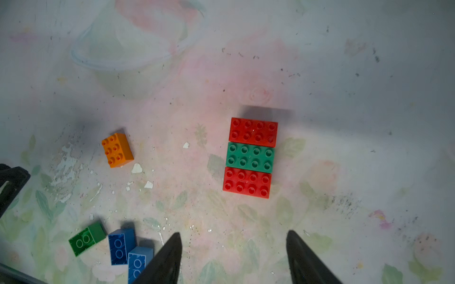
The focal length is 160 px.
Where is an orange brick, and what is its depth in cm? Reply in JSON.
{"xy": [117, 151], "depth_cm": 27.2}
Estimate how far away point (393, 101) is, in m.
0.227
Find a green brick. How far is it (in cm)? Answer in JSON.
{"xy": [247, 157], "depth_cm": 21.8}
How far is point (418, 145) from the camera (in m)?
0.221
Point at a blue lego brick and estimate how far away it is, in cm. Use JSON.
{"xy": [122, 241], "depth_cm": 26.7}
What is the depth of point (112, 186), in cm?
29.5
